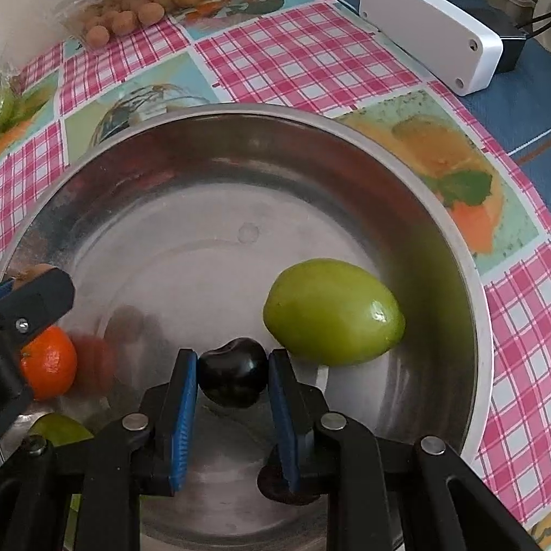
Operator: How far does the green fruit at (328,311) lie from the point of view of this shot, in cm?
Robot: about 10.6 cm
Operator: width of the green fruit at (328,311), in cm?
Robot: about 3.6 cm
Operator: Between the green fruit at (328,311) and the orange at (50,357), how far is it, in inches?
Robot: about 4.8 in
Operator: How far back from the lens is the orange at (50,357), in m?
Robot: about 0.135 m
